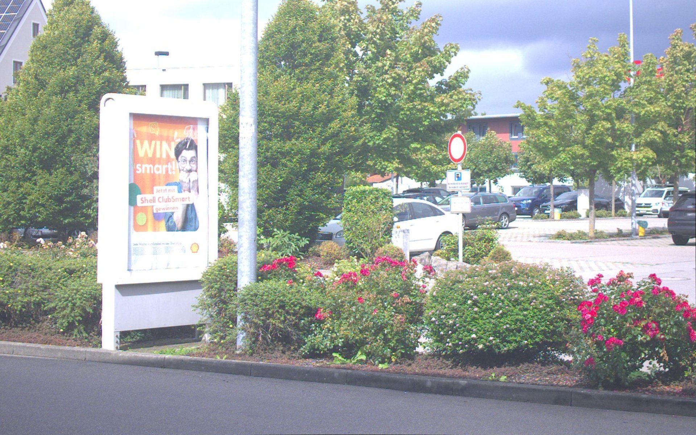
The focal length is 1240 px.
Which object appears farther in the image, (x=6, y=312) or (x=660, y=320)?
(x=6, y=312)

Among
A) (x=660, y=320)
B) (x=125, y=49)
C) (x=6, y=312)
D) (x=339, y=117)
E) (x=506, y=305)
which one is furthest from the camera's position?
(x=125, y=49)

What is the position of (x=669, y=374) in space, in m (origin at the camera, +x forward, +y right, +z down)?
(9.51, 2.48, 1.23)

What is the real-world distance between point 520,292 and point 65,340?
5.60 m

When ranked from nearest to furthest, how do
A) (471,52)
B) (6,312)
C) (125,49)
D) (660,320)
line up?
(660,320), (6,312), (471,52), (125,49)

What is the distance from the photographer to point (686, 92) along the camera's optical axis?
41.4 meters

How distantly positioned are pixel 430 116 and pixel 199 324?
58.0 feet

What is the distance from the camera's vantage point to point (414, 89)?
31.2 m

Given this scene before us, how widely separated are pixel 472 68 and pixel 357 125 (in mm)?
6365

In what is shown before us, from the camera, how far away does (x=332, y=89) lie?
88.3 ft

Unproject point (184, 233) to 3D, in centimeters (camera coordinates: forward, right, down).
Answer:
(1355, -176, 22)

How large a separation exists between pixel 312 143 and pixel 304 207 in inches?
53.7

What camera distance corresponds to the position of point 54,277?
1405 cm

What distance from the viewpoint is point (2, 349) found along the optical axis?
41.7ft

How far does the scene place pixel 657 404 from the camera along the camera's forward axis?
8.95 m

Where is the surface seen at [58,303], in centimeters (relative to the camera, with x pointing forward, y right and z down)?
(1382, -320, 100)

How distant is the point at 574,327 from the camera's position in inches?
405

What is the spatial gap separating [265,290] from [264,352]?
0.58 metres

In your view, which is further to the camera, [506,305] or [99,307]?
[99,307]

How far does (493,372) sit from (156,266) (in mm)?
4471

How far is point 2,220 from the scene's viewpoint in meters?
36.7

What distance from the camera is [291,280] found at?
12.0 m

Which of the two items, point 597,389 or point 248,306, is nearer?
point 597,389
